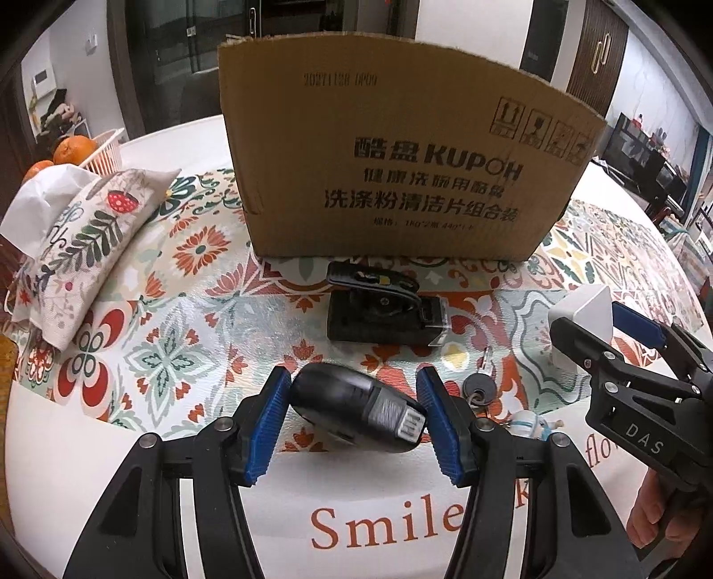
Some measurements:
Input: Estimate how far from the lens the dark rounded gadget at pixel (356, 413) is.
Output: It's about 86 millimetres away.
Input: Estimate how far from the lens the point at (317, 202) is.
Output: It's about 152 millimetres away.
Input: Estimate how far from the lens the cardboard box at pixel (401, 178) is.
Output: It's about 139 millimetres away.
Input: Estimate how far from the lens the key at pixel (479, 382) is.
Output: It's about 144 millimetres away.
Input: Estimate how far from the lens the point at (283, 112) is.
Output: It's about 103 millimetres away.
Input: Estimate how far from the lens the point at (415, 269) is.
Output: It's about 196 millimetres away.
